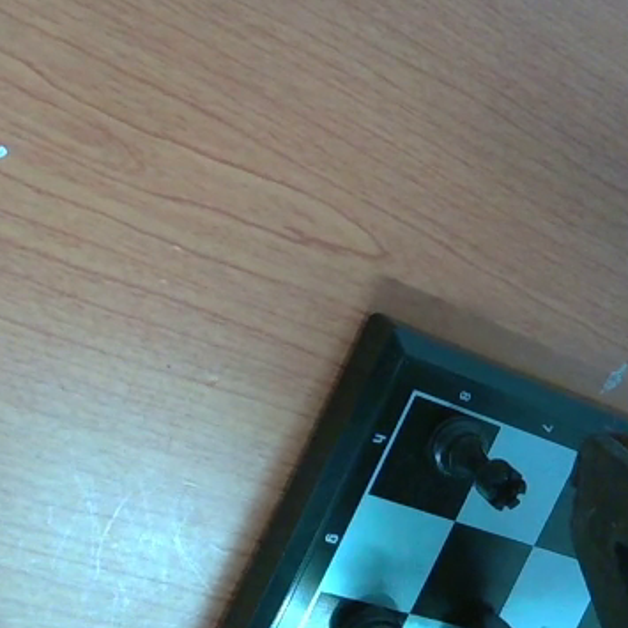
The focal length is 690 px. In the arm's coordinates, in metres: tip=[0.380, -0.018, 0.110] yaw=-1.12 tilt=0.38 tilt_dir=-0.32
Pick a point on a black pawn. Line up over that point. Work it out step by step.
Black pawn: at (457, 448)
Spot straight below the gripper: (156, 298)
Error right in the image ≈ 0.078 m
Error up in the image ≈ -0.041 m
Image right, in the arm's axes = (cos(yaw), sin(yaw)) = (cos(-1.12), sin(-1.12)) = (0.436, -0.900)
Image up, in the arm's axes = (-sin(yaw), cos(yaw)) = (0.900, 0.436)
Move = error right × image right + error up × image up = 0.078 × (0.436, -0.900) + (-0.041) × (0.900, 0.436) = (-0.003, -0.088) m
Target = tip + move = (0.380, -0.018) + (-0.003, -0.088) = (0.377, -0.106) m
Distance to move = √((-0.003)² + (-0.088)²) = 0.088 m
Lined up before the move (within 0.02 m)? 0.088 ≥ 0.02, so no
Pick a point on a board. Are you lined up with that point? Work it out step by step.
Board: at (374, 528)
Spot straight below the gripper: (156, 298)
Error right in the image ≈ 0.059 m
Error up in the image ≈ -0.067 m
Image right, in the arm's axes = (cos(yaw), sin(yaw)) = (cos(-1.12), sin(-1.12)) = (0.436, -0.900)
Image up, in the arm's axes = (-sin(yaw), cos(yaw)) = (0.900, 0.436)
Move = error right × image right + error up × image up = 0.059 × (0.436, -0.900) + (-0.067) × (0.900, 0.436) = (-0.035, -0.082) m
Target = tip + move = (0.380, -0.018) + (-0.035, -0.082) = (0.345, -0.100) m
Distance to move = √((-0.035)² + (-0.082)²) = 0.089 m
Lined up (within 0.02 m)? 0.089 ≥ 0.02, so no
